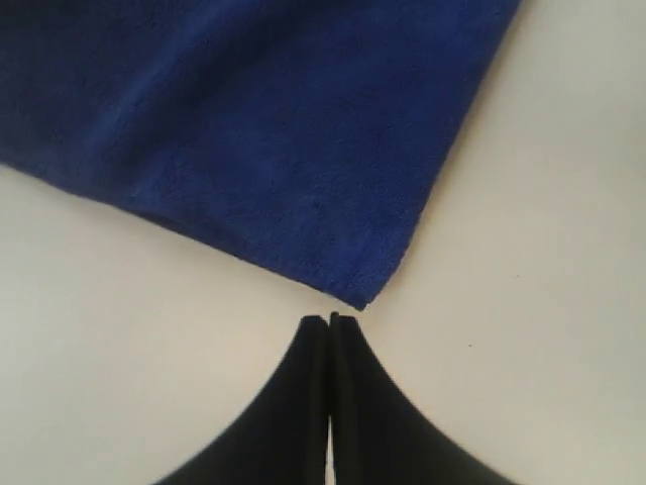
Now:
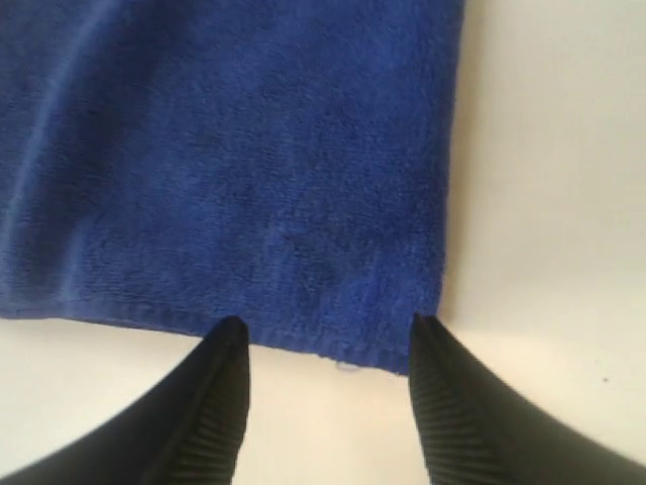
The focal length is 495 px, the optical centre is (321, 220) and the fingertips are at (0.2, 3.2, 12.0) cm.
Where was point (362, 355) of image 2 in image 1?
[340, 289]
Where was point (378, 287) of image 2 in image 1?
[362, 253]
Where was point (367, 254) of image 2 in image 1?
[362, 231]
